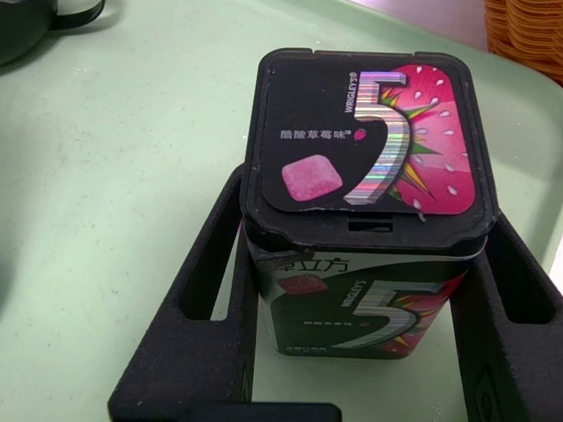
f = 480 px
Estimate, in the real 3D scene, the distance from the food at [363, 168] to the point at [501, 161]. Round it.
Approximately 5 in.
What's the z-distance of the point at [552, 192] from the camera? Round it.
Approximately 6 in.
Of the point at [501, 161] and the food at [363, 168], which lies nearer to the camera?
The food at [363, 168].
